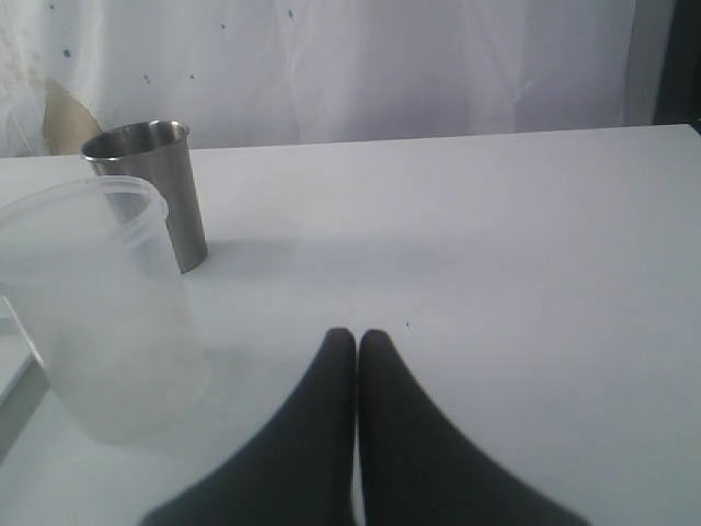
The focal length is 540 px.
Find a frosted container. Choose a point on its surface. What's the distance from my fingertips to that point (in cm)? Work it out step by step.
Where the fingertips would meet: pixel (356, 393), depth ≈ 12.0 cm
Frosted container: pixel (93, 293), depth ≈ 25.0 cm
Ahead = object depth − fingertip depth = 25.0 − 12.0 = 13.0 cm
Right of the fingertips ≈ -11.9 cm
Down from the fingertips ≈ -1.0 cm
Straight-line distance = √(ahead² + right² + down²) = √(13.0² + (-11.9)² + (-1.0)²) = 17.7 cm
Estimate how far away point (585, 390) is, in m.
0.315
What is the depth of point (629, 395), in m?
0.308
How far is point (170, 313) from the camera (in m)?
0.292
